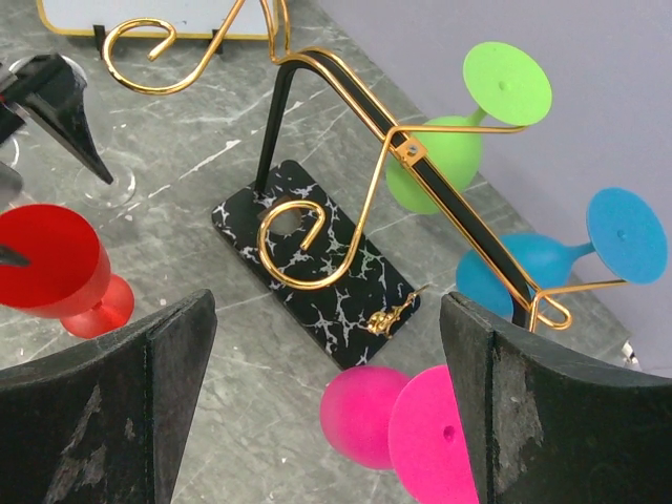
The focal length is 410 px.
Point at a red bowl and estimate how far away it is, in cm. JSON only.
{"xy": [64, 282], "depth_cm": 31.2}
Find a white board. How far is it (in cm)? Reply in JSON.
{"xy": [194, 18], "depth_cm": 56.5}
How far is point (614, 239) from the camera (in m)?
0.296
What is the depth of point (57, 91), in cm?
20.1
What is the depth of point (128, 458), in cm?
8.9
